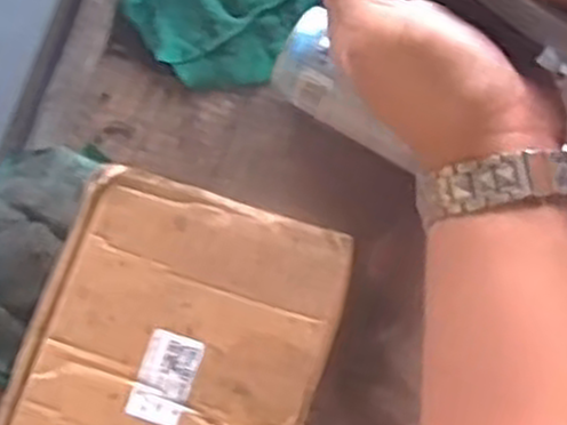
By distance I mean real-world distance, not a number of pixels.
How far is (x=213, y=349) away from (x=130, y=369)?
0.048 meters

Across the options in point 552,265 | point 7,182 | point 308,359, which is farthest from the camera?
point 7,182

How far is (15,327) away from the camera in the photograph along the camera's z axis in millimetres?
591

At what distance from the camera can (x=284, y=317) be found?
1.706 feet

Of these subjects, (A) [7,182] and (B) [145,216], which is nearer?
(B) [145,216]

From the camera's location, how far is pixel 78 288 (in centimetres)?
53.5

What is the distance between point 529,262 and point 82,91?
38.5 centimetres

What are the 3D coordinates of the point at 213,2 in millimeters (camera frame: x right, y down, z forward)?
(-48, -144, 616)

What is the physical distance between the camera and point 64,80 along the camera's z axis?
608mm

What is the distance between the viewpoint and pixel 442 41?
0.320m

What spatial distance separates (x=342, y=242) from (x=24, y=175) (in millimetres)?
218

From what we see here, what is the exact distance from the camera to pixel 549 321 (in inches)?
12.44

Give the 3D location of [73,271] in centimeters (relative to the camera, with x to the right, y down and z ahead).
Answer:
(-12.1, 3.4, 53.6)

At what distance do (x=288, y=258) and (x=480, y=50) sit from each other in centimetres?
22.9

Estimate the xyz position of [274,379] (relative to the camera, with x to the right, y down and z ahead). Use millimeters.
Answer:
(-4, 95, 514)

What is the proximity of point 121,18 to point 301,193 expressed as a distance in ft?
0.578

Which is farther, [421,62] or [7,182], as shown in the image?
[7,182]

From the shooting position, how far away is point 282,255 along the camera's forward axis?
0.524 m

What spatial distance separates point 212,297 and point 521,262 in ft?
0.804

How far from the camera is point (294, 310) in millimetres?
520

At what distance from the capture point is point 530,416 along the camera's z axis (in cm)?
30.7

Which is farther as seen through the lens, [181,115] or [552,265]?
[181,115]

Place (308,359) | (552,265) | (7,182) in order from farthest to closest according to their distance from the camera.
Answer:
1. (7,182)
2. (308,359)
3. (552,265)
